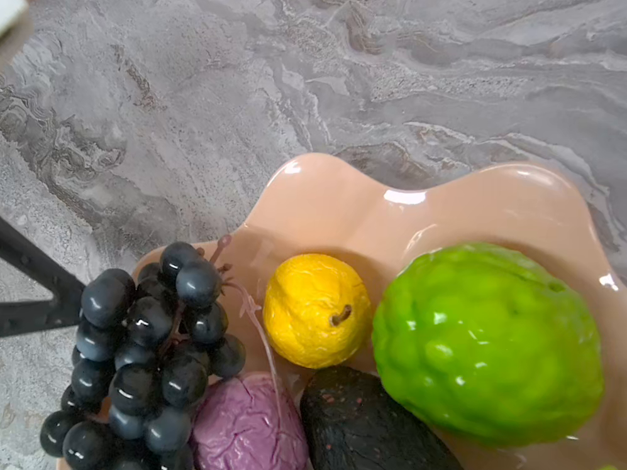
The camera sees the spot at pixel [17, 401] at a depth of 25cm.
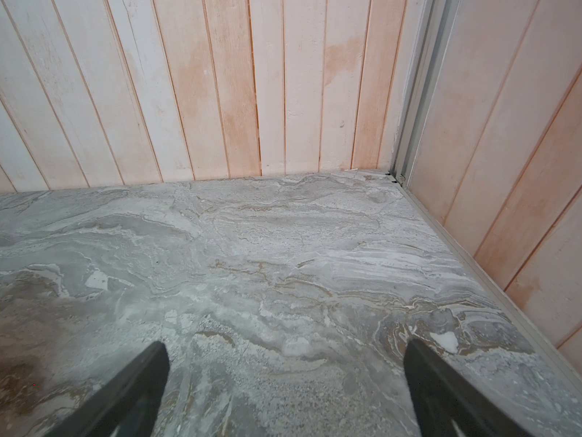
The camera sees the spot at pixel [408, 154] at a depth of 47cm.
